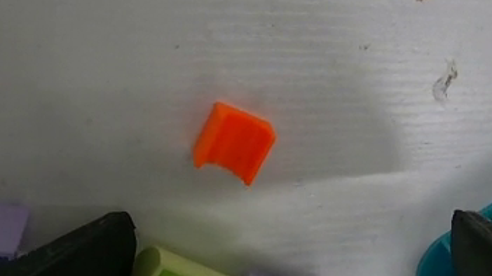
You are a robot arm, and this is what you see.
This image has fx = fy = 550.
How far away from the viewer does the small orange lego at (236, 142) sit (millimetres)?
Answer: 141 mm
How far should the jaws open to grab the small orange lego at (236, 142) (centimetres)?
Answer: 1.7 cm
